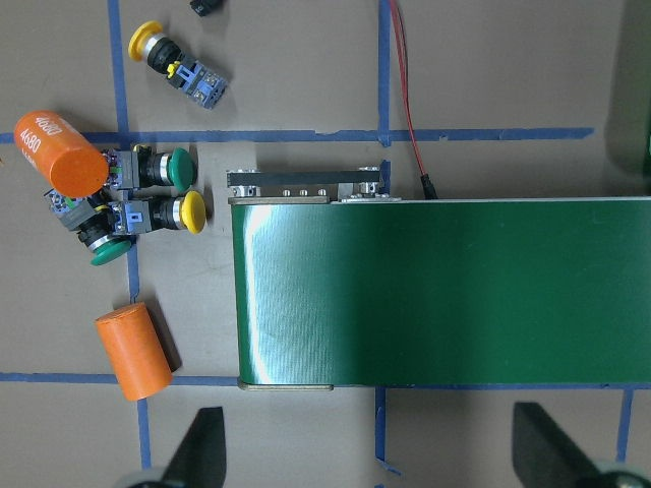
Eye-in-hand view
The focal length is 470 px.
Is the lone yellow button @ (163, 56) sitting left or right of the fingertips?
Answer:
Left, judging by the image.
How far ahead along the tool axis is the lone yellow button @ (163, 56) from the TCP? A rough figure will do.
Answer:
The lone yellow button @ (163, 56): 26 centimeters.
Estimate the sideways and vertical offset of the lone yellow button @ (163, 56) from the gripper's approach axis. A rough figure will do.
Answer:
It's 15 centimeters to the left and 19 centimeters up in the gripper's frame.
